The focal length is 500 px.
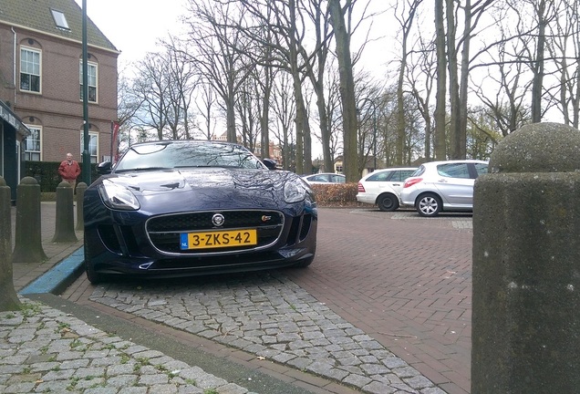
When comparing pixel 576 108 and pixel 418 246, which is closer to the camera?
pixel 418 246

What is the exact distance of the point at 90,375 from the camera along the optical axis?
8.23 feet

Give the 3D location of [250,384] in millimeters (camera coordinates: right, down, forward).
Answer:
(-198, 936, 2477)

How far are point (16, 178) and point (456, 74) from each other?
16988 mm

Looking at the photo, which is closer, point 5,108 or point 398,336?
point 398,336

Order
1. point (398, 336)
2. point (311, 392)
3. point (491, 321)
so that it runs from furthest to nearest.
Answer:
point (398, 336) → point (311, 392) → point (491, 321)

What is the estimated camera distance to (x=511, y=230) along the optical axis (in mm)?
1703

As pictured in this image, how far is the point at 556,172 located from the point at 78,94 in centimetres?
3131

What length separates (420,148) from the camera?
50.8 m

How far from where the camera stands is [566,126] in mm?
1851

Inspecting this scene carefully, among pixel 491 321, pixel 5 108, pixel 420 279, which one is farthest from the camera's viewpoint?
pixel 5 108

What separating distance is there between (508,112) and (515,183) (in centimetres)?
3906

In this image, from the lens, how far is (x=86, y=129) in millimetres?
13312

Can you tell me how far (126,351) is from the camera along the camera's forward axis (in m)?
2.81

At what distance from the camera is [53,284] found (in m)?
4.46

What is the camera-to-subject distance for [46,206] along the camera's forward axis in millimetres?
16359

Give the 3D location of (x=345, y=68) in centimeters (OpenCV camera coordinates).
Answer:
(218, -507, 1961)

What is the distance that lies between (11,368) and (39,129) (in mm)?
28132

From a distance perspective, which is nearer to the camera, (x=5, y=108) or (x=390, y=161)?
(x=5, y=108)

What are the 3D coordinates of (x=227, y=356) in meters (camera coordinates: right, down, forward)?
(-0.36, 0.93, 2.89)

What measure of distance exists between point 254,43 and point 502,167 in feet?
76.2

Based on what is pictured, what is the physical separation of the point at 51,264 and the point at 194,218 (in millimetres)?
2330

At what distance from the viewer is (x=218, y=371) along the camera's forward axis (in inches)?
103
